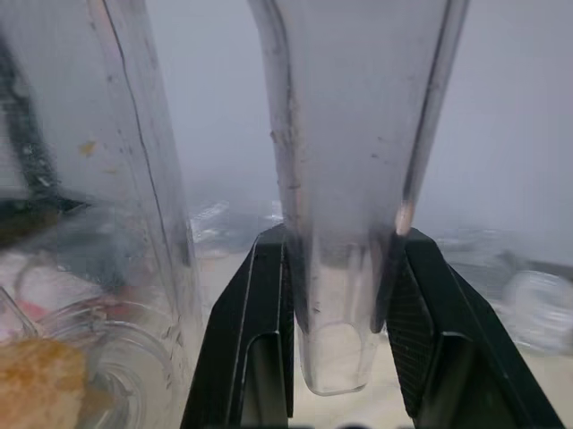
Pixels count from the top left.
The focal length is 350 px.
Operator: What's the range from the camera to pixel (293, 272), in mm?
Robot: About 76 millimetres.
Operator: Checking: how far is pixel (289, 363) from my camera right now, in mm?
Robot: About 66 millimetres.
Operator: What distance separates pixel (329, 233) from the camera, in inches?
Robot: About 2.6 inches.
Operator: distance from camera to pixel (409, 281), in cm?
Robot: About 6.8 centimetres.
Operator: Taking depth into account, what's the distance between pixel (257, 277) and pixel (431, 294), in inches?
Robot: About 1.3 inches.
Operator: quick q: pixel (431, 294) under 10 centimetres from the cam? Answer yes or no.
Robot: Yes.
